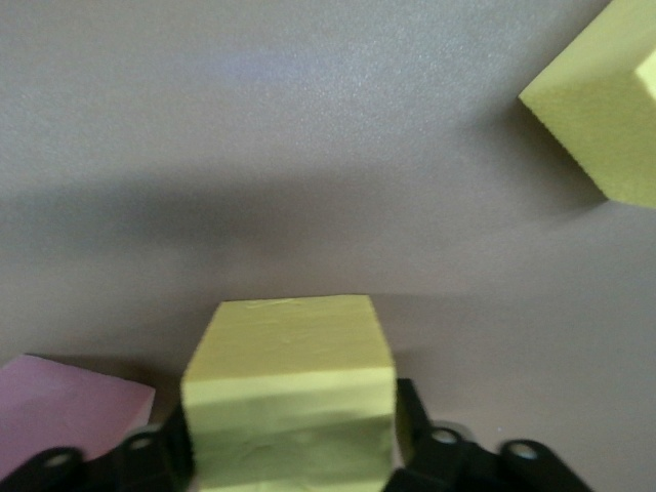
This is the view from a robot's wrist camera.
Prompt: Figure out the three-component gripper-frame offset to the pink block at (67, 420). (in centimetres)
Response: left by 9.0 centimeters, down by 0.5 centimeters and back by 1.4 centimeters

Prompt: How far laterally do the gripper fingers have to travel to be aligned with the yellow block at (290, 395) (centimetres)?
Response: left by 0.1 centimeters

